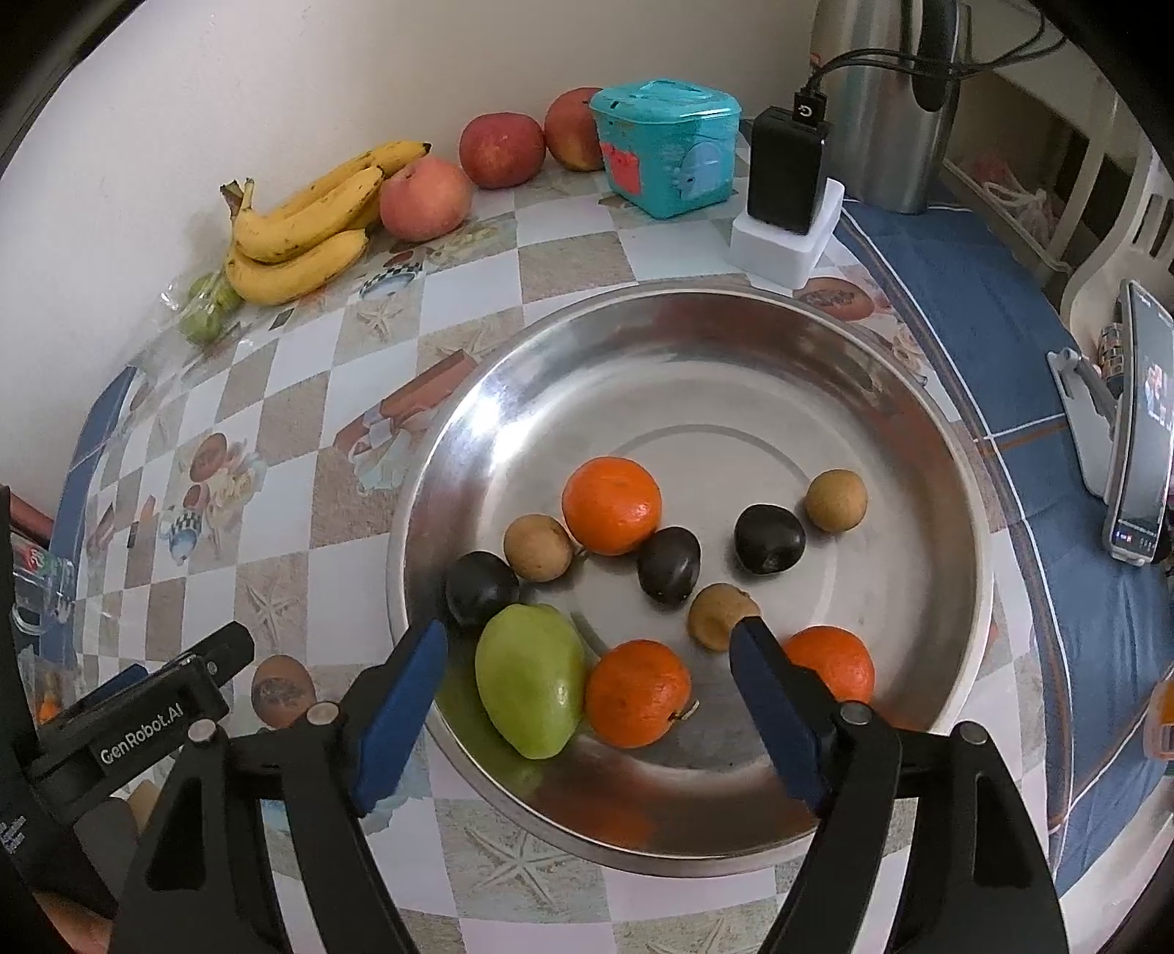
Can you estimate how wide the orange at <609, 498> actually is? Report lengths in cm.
3.5 centimeters

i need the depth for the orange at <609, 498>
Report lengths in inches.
6.1 inches

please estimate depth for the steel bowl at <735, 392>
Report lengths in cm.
19.4 centimeters

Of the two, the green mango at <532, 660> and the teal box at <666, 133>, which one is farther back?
The teal box

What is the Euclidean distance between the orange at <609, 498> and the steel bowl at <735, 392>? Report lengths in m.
0.088 meters

